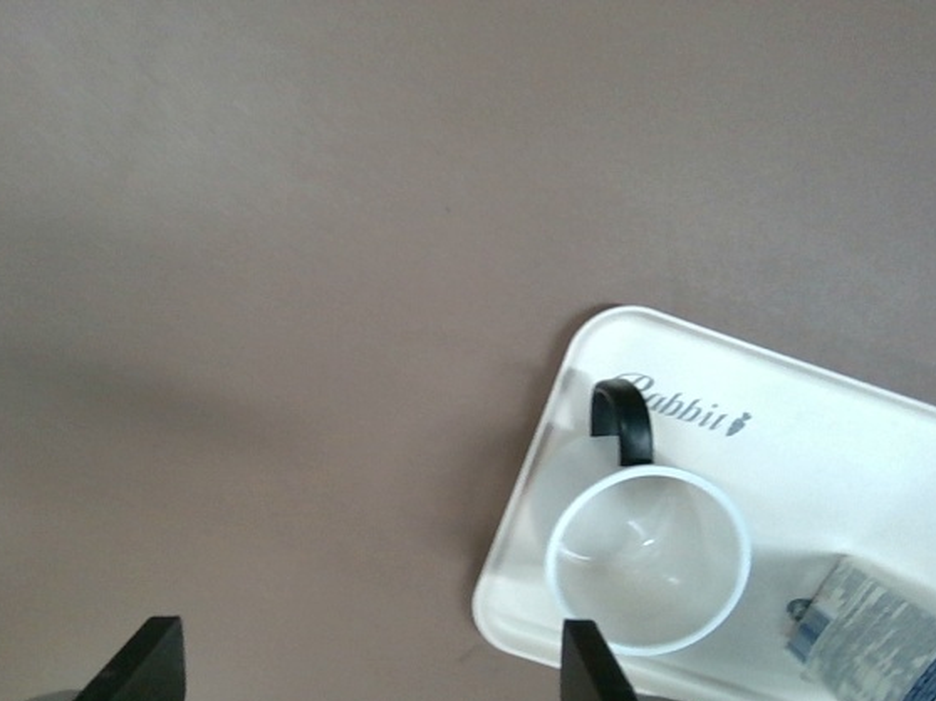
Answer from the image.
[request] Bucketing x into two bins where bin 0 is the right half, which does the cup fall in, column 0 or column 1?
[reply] column 0
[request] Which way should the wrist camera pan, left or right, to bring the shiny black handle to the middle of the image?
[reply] right
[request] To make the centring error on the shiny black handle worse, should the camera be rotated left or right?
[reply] left
